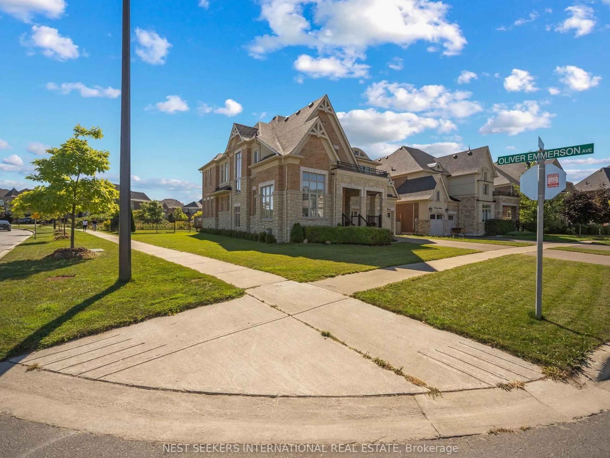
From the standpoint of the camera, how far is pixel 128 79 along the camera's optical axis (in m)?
7.75

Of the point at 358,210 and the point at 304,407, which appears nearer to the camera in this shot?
the point at 304,407

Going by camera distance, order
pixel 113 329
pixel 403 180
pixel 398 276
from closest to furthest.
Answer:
pixel 113 329 < pixel 398 276 < pixel 403 180

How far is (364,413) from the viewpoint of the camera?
2891mm

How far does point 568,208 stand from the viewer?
106 feet

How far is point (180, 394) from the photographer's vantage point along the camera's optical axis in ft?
10.5

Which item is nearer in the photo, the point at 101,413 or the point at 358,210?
the point at 101,413

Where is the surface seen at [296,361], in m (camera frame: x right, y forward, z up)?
(-0.10, 3.86, -1.71)

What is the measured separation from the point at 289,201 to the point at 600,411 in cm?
1783

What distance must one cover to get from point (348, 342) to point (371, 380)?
0.98 m

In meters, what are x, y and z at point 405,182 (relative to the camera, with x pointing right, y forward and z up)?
(11.95, 35.15, 5.47)

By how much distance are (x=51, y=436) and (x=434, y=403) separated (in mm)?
3509

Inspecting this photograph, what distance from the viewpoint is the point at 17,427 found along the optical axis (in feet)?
8.84

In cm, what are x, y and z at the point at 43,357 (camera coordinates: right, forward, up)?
(-337, 392, -166)

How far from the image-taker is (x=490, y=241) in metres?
23.0

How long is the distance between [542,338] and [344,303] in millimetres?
3262

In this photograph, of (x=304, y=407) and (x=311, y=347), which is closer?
(x=304, y=407)

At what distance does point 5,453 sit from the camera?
7.79 ft

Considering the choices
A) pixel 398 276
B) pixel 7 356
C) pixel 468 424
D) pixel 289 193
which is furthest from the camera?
pixel 289 193

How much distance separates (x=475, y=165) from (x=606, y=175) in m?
32.4

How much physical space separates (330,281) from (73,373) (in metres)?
5.77

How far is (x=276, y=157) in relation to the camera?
65.5ft

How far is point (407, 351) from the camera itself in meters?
4.13
